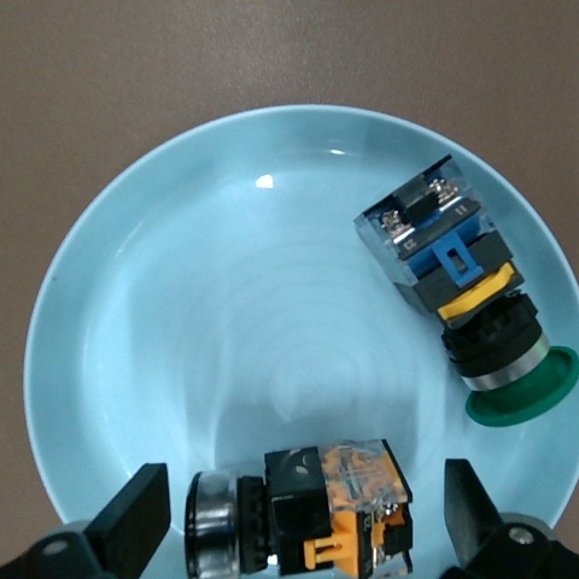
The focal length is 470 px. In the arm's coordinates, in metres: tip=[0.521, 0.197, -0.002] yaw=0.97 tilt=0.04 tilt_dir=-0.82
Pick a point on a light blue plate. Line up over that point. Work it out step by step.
Light blue plate: at (218, 325)
Where the gripper would land: (309, 471)
Offset right in the image ≈ -0.031 m
Offset up in the image ≈ 0.052 m
Image right, in the arm's axes = (cos(yaw), sin(yaw)) = (cos(0.97), sin(0.97)) = (0.565, 0.825)
Image up, in the arm's axes = (-sin(yaw), cos(yaw)) = (-0.825, 0.565)
Move = offset right × image right + offset up × image up = -0.031 × (0.565, 0.825) + 0.052 × (-0.825, 0.565) = (-0.060, 0.004) m
New position = tip + move = (0.521, 0.197) + (-0.060, 0.004) = (0.461, 0.201) m
Length of the move = √((-0.060)² + 0.004²) = 0.060 m
Lined up to begin with (within 0.02 m)? 0.060 ≥ 0.02, so no
